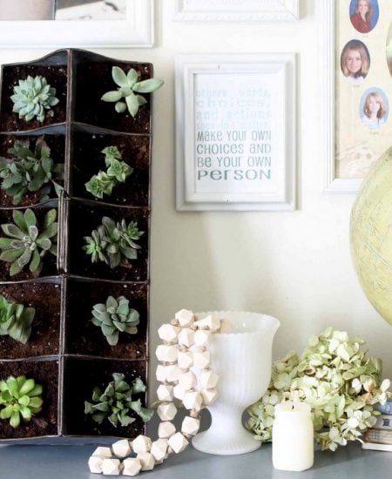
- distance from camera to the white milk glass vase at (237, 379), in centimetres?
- 147.2 centimetres.
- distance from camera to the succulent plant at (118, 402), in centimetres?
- 151.1 centimetres.
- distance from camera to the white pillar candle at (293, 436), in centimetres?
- 142.4 centimetres.
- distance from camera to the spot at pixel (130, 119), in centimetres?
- 162.6 centimetres.
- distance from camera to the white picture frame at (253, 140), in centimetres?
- 167.0 centimetres.
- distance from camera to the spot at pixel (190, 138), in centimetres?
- 166.6 centimetres.
